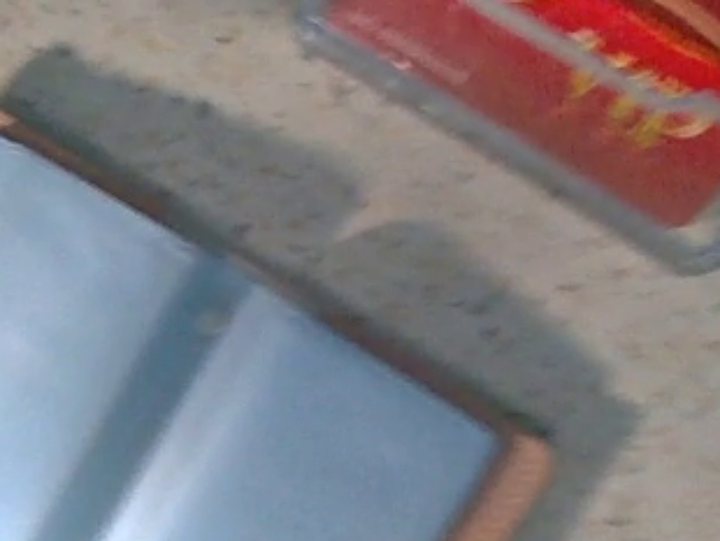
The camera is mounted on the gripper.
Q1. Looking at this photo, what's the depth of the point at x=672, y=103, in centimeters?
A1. 17.2 centimeters.

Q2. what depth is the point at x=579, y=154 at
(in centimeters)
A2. 18.7 centimeters.

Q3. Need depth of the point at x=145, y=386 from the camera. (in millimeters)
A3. 196 millimeters.

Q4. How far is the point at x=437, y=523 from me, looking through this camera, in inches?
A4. 7.4 inches.

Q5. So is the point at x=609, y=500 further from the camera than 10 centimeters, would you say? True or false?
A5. True.

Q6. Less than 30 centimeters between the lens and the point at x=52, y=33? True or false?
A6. True.

